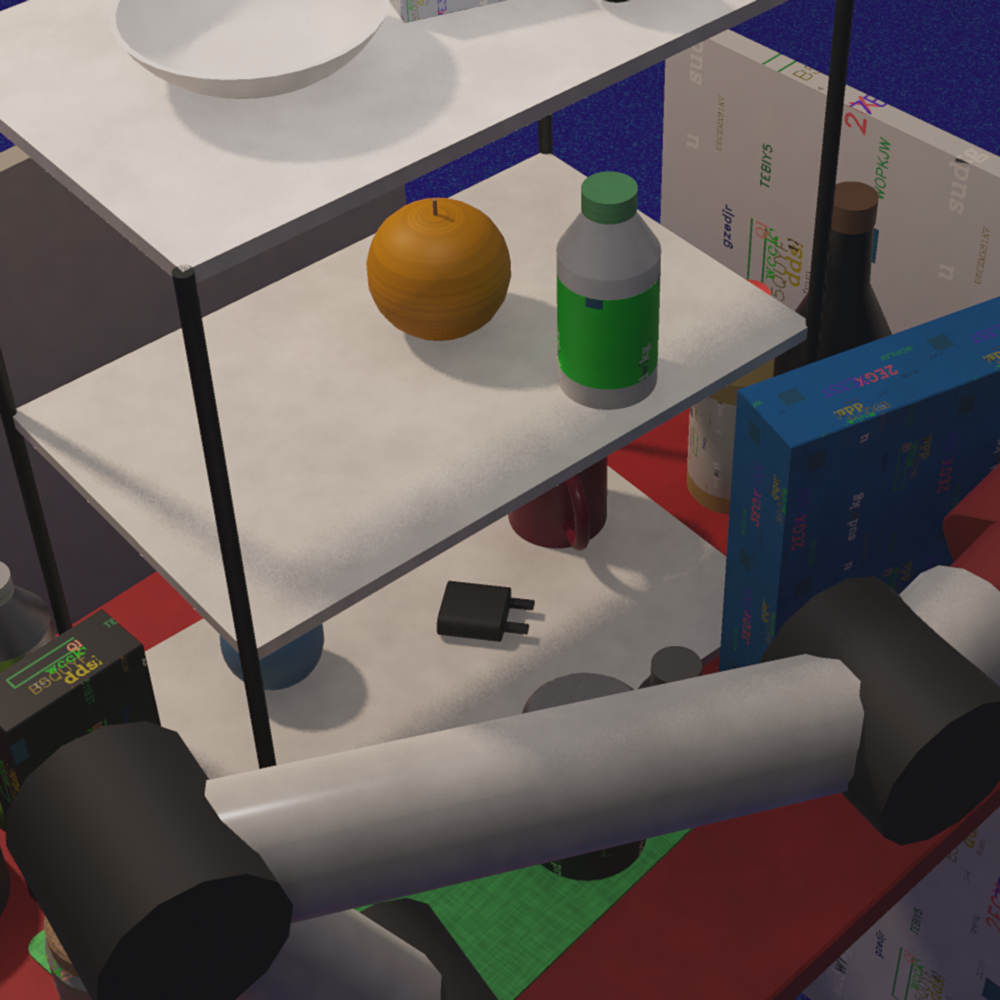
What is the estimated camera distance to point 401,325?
115.0cm

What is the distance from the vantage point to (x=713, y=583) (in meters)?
1.356

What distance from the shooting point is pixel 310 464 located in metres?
1.102

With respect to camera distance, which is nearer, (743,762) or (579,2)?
(743,762)

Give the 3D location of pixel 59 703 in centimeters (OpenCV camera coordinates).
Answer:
(-23.5, 10.8, 106.9)

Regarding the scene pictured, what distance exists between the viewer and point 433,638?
4.354 ft

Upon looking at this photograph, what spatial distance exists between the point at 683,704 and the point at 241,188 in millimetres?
300

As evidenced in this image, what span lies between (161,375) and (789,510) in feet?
1.217

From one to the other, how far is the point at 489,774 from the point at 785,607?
32.0 cm

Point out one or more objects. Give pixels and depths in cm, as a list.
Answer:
- bowl (244, 41): 96.6 cm
- plug (479, 611): 132.0 cm

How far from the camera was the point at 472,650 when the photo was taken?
51.90 inches

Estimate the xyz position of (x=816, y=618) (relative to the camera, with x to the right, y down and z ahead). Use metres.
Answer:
(0.148, 0.055, 0.937)

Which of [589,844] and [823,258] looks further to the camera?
[823,258]

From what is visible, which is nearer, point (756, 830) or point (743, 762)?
point (743, 762)

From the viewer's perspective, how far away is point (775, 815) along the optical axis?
1.227 meters

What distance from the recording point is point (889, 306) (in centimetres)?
149.5

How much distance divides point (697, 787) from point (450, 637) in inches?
18.32

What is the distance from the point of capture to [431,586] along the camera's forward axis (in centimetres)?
136.2
